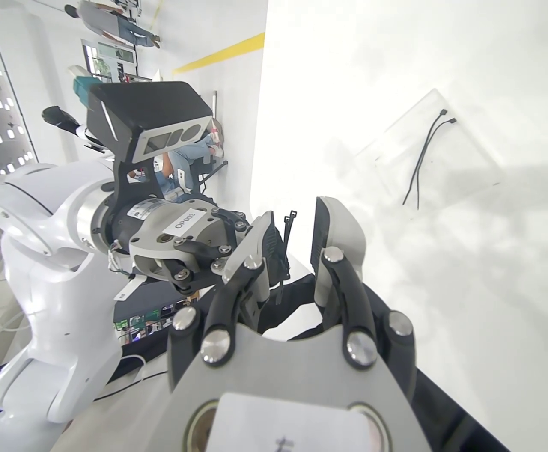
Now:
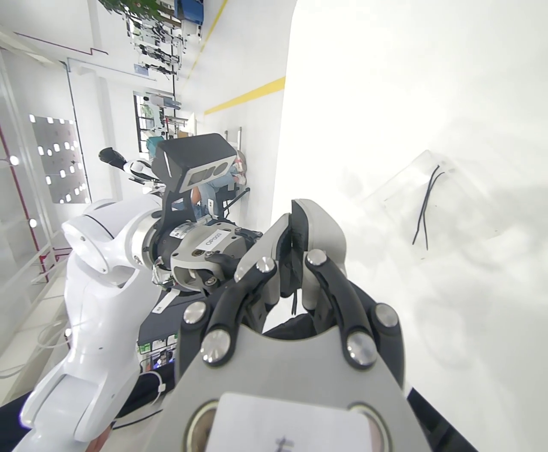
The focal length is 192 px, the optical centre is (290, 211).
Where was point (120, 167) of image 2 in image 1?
[73, 131]
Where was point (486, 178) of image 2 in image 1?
[492, 125]
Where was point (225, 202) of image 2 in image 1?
[201, 175]
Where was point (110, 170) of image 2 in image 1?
[61, 135]
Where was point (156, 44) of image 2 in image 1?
out of view
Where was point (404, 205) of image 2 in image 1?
[397, 162]
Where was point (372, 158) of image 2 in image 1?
[365, 110]
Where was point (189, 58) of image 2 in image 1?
[150, 2]
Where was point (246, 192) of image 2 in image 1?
[224, 165]
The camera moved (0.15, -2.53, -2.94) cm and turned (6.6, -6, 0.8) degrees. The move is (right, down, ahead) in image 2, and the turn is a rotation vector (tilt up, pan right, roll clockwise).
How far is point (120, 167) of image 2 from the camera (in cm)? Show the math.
In image 1: (73, 131)
Lens distortion: small
Corrected for the turn = (73, 131) rotated by (-6.6, 6, -0.8) degrees = (120, 165)
Parallax in y = 165 - 167 = -2 px, too small to triangulate
Estimated depth: about 226.6 cm
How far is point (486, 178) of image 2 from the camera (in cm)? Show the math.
In image 1: (492, 125)
Lens distortion: small
Corrected for the turn = (492, 125) rotated by (-6.6, 6, -0.8) degrees = (527, 138)
Parallax in x = 527 - 486 = 41 px
Pixels from centre = 527 - 290 = 237 px
Depth = (focal length * move right - pixels from centre * move ahead) / parallax = (192 * 0.15 - 237 * (-2.94)) / 41 = (28.8 - (-696.78)) / 41 = 725.58 / 41 = 17.7 cm
